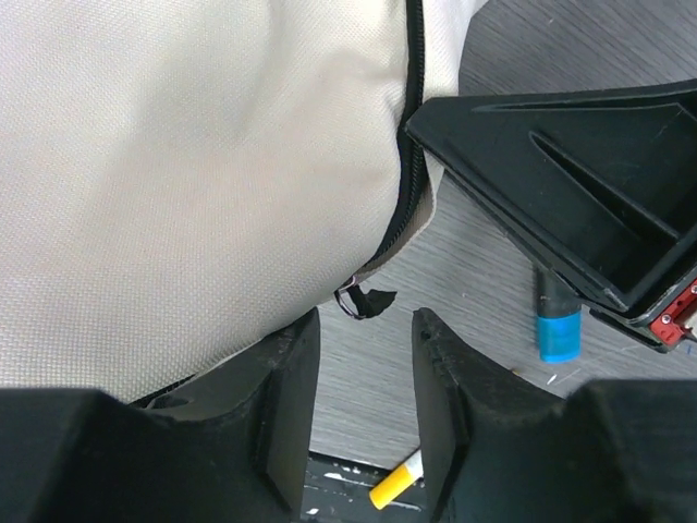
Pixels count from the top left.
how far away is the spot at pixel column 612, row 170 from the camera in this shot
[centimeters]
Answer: 13 centimeters
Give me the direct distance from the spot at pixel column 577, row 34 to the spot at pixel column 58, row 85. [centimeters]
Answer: 23 centimeters
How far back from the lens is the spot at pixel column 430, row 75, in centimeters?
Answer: 14 centimeters
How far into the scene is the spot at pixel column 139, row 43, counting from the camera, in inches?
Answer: 6 inches
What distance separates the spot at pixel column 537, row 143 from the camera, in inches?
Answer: 5 inches
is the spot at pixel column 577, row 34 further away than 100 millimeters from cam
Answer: yes
